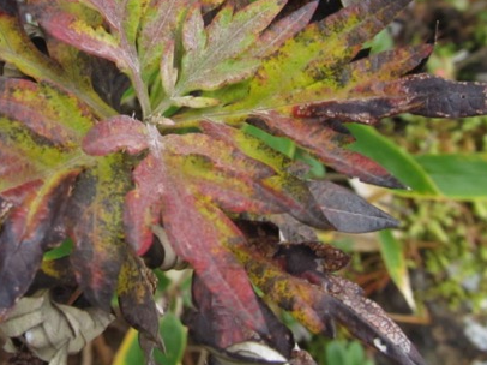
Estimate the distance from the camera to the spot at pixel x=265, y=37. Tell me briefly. Estimated at 0.265m.
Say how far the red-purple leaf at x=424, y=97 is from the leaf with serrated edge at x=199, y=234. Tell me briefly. Around 0.072m, point to point.
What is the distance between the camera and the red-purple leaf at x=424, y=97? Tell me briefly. Looks like 0.251m.
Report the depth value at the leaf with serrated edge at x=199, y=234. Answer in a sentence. It's roughly 0.240m from the lens.
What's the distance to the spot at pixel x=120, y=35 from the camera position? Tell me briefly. Depth: 0.268m.
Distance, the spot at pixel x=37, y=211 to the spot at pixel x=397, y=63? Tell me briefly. About 0.105m, straight-line.
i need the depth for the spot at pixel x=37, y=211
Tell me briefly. Roughly 0.242m.
